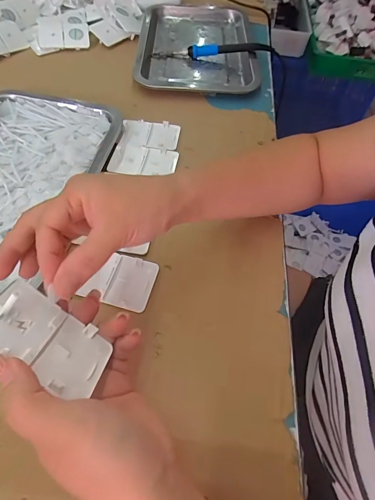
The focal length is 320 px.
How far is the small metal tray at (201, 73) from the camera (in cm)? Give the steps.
Edge pixels: (133, 69), (259, 69)
Physical span ~ 23.9 cm
Span in pixels = 259 - 133 = 126 px
Distance = focal length * physical span / span in pixels = 320 * 23.9 / 126 = 60.7 cm
